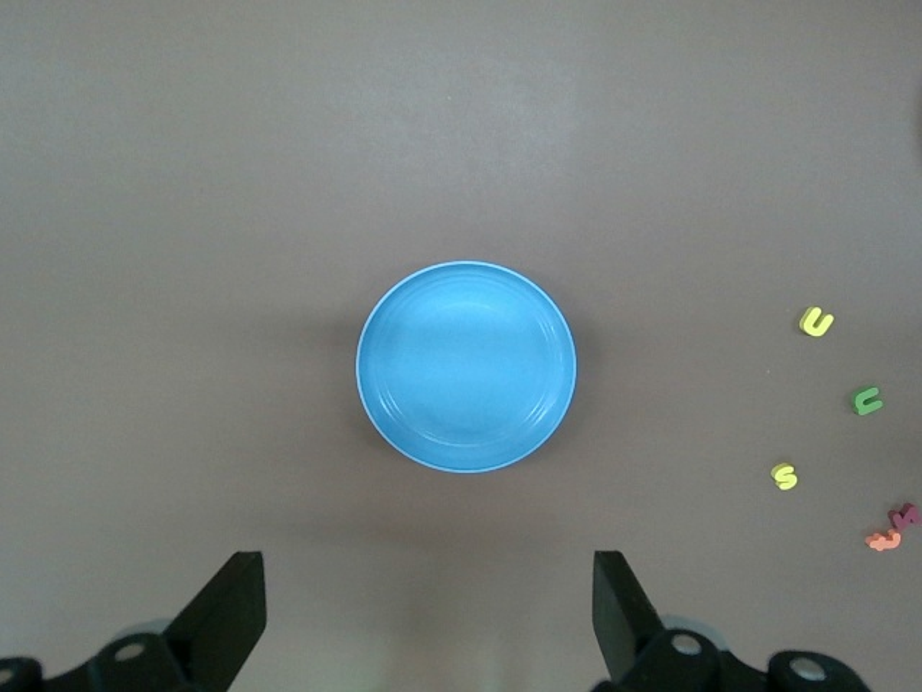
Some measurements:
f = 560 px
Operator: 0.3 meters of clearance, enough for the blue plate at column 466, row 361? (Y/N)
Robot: Y.
